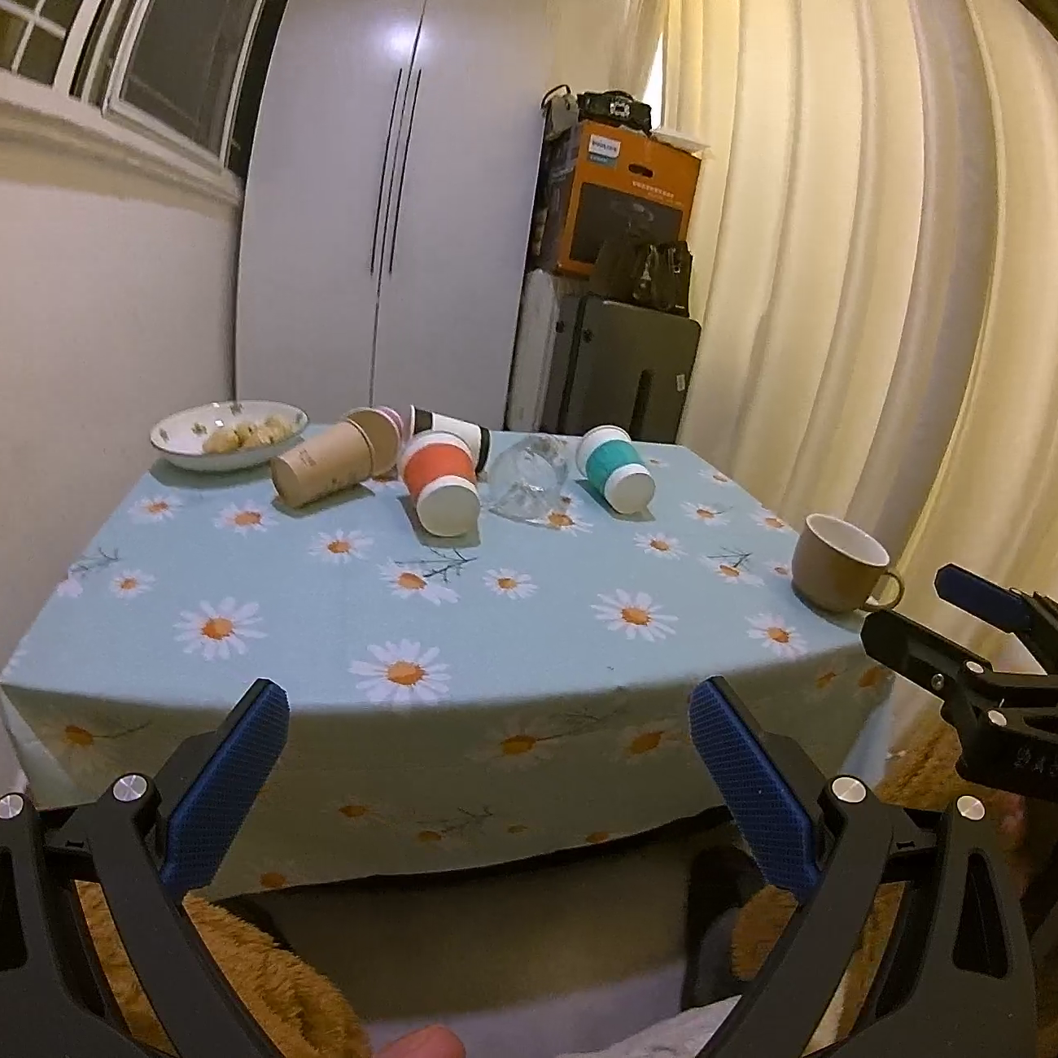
**Question:** Turn the picture a quarter turn clockwise: would the orange-banded cup located at (x=442, y=485) be below or above the teal-banded cup located at (x=617, y=469)?
**Answer:** Above

**Question:** Would pushing the brown paper cup located at (x=328, y=469) to the right, as seen from the camera, move it toward the teal-banded cup located at (x=617, y=469)?
**Answer:** Yes

**Question:** To help someone find the brown mug, should I tell them to look right of the orange-banded cup located at (x=442, y=485) in the image?
**Answer:** Yes

**Question:** Which side, right or left, should the arm veer to deliberately nudge the brown mug?
**Answer:** Right

